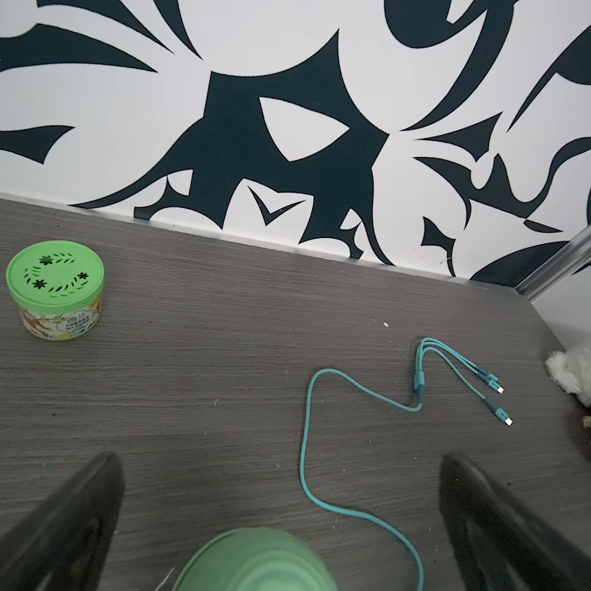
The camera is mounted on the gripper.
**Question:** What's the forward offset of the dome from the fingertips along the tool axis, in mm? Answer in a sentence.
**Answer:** Along where the gripper points, the separation between its tips and the dome is 17 mm.

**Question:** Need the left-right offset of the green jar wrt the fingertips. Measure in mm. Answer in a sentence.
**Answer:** For the fingers to line up with the green jar, the hand should shift 176 mm left.

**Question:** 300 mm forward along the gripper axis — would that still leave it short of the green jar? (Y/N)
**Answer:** N

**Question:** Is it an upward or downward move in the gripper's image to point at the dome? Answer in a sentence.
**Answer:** For pointing at the dome, the required shift in the wrist image is down.

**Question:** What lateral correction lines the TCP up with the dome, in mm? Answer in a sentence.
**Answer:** Laterally, the dome lies away from the gripper tips by 10 mm left.

